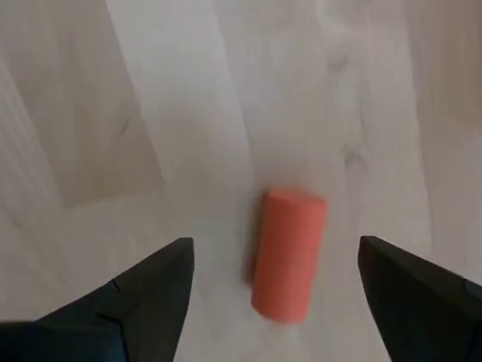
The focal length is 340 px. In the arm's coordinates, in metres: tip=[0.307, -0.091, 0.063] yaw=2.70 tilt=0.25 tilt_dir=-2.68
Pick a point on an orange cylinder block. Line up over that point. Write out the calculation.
Orange cylinder block: at (290, 253)
Spot straight below the gripper: (245, 205)
Offset right in the picture ≈ 0.016 m
Offset up in the picture ≈ -0.018 m
Picture right, in the arm's axes = (cos(yaw), sin(yaw)) = (cos(2.70), sin(2.70)) = (-0.904, 0.427)
Picture up, in the arm's axes = (-sin(yaw), cos(yaw)) = (-0.427, -0.904)
Move = offset right * picture right + offset up * picture up = 0.016 * (-0.904, 0.427) + (-0.018) * (-0.427, -0.904) = (-0.007, 0.023) m
Goal = tip + move = (0.307, -0.091) + (-0.007, 0.023) = (0.300, -0.068) m
Length of the move = sqrt((-0.007)^2 + 0.023^2) = 0.024 m
Lined up to begin with (within 0.02 m)? 0.024 >= 0.02, so no
